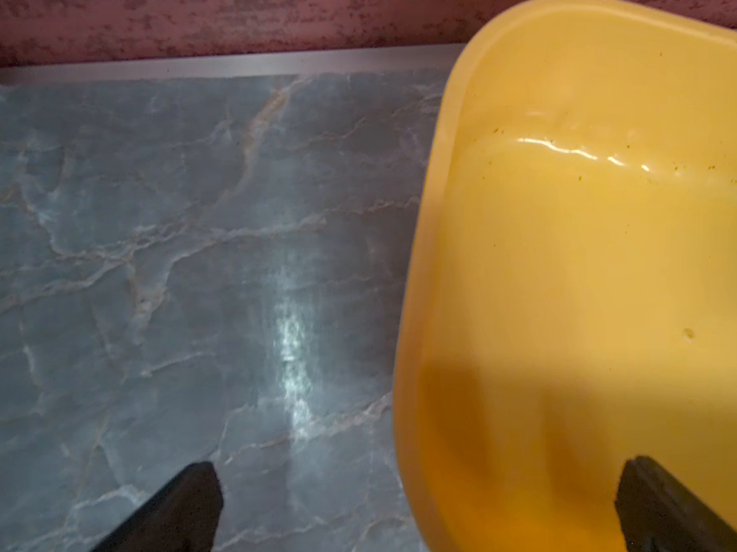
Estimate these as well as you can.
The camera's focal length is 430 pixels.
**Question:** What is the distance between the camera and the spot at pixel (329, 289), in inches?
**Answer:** ~6.7 inches

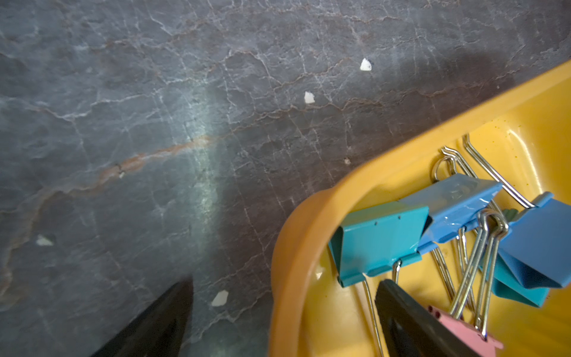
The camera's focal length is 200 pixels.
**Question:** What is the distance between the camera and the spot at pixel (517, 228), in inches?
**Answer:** ~4.9 inches

